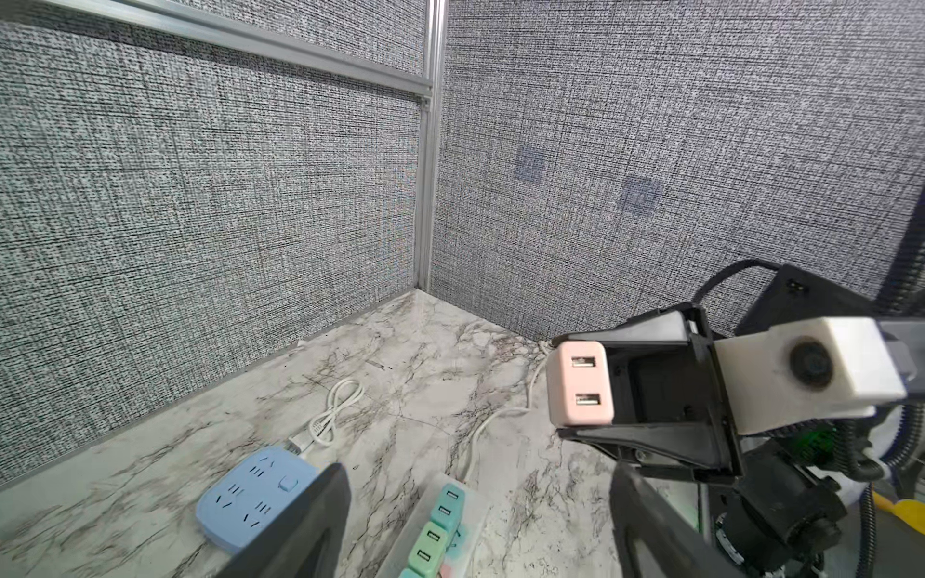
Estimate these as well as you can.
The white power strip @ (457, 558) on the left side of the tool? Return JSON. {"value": true}
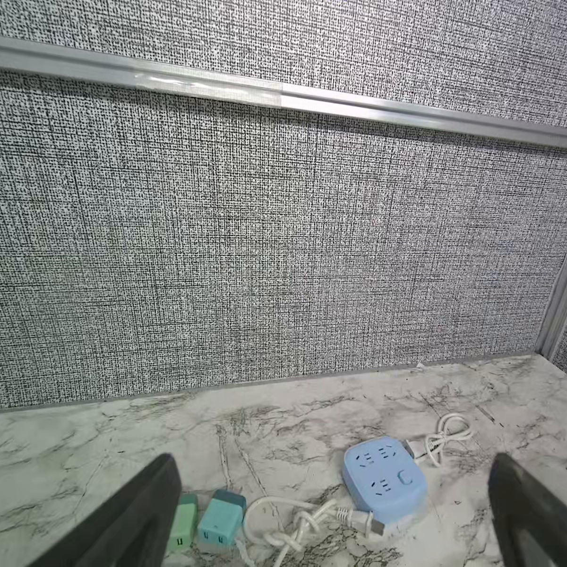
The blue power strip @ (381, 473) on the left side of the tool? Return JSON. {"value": false}
